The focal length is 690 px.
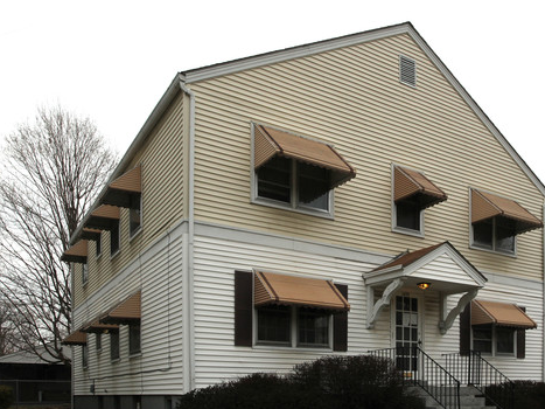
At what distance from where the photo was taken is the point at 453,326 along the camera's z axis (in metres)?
17.2

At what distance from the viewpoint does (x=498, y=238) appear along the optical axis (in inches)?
761

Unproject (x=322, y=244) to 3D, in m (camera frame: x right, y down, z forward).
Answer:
(1.12, 0.90, 15.36)

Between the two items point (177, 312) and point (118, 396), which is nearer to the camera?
point (177, 312)

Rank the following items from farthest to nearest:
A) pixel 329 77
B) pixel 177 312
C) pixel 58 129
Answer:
pixel 58 129 > pixel 329 77 > pixel 177 312

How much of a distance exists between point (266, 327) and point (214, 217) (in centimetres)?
251

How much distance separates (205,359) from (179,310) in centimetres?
112

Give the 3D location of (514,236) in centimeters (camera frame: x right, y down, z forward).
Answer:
(698, 92, 1959)

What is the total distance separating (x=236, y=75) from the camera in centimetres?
1491

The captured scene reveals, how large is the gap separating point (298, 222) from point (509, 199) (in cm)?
797

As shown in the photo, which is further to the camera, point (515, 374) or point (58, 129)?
point (58, 129)

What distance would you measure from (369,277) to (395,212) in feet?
6.83

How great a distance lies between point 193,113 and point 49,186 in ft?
71.4

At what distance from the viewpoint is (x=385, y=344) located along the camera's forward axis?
15.9 m

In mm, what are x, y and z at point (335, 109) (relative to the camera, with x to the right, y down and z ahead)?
(1504, -2266, 16434)

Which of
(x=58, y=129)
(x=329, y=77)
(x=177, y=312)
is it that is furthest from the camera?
(x=58, y=129)

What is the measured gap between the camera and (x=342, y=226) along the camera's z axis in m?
15.8

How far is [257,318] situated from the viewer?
1408 centimetres

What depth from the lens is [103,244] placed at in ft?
71.0

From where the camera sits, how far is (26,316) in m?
33.1

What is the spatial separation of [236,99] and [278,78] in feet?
4.42

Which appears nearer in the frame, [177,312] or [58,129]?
[177,312]

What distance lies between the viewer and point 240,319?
543 inches
